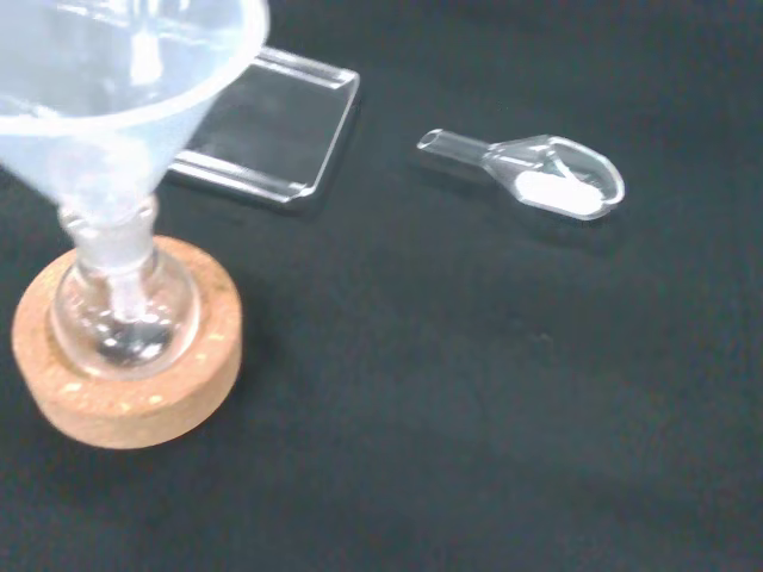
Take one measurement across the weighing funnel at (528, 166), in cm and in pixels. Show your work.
Physical span ≈ 11.0 cm
Edges: (423, 137), (624, 194)
Span in the image = √((624 - 423)² + (194 - 137)²) = 209 px
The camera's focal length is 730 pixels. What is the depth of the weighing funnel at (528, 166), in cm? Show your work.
Distance from the camera = focal length · physical span / span in the image = 730 · 11.0 / 209 = 38.4 cm
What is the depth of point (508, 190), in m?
0.38
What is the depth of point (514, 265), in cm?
35.0
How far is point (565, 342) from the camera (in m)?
0.33
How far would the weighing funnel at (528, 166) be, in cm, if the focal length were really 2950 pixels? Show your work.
Distance from the camera = focal length · physical span / span in the image = 2950 · 11.0 / 209 = 155.3 cm
